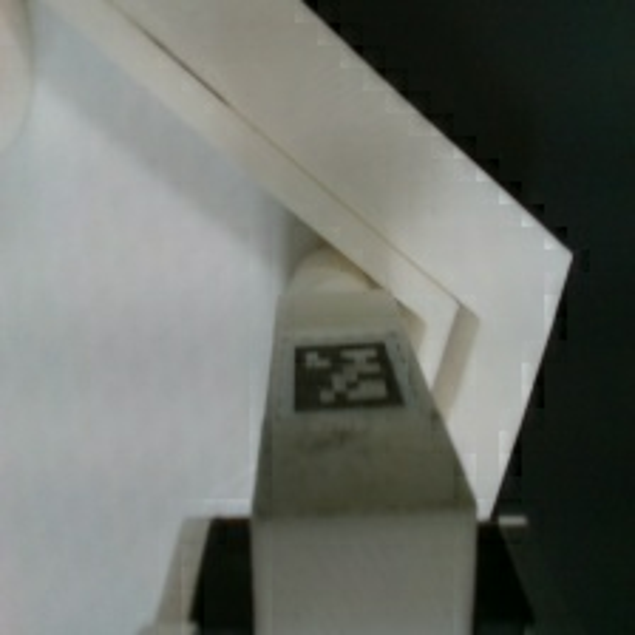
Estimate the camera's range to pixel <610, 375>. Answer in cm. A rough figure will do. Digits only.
16
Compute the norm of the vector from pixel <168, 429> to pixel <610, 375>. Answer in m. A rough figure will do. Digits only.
0.16
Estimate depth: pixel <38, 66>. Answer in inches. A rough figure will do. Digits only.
5
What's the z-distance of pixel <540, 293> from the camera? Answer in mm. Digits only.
126
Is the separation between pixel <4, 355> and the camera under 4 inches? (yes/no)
No.
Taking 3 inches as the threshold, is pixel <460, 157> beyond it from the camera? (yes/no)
Yes.
